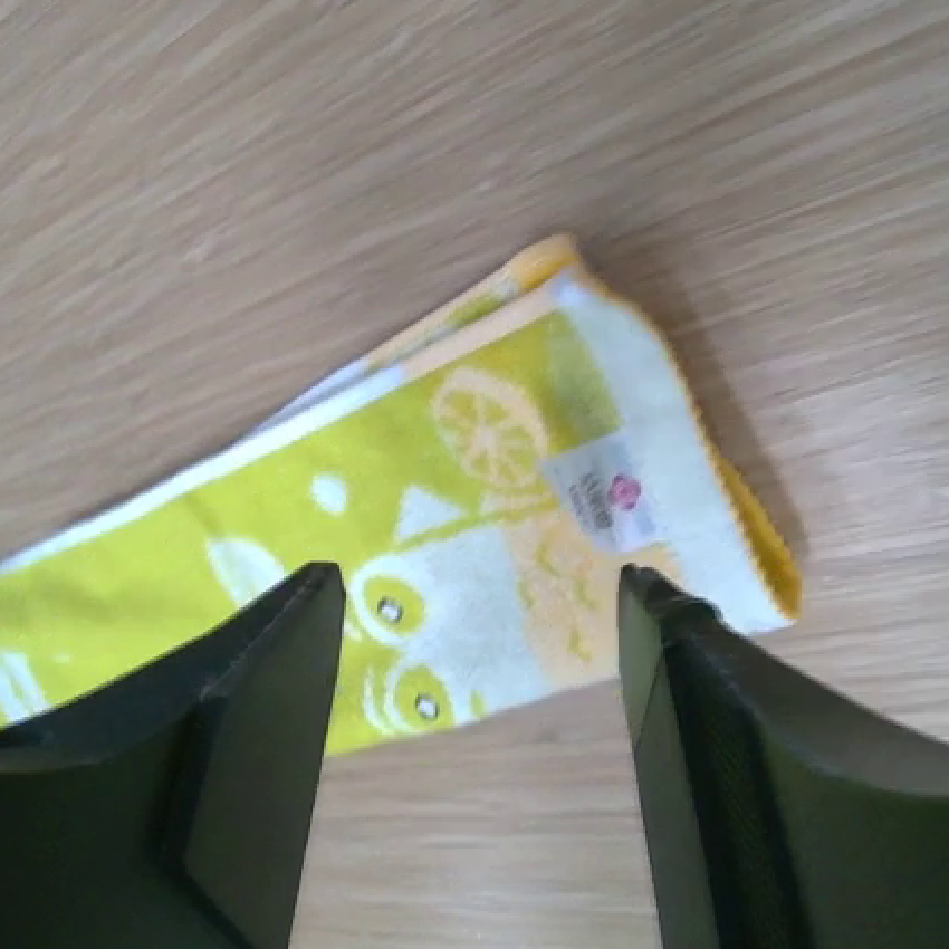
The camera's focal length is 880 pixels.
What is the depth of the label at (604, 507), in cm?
23.6
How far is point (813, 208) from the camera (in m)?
0.199
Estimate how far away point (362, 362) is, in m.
0.265
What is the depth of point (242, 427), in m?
0.298
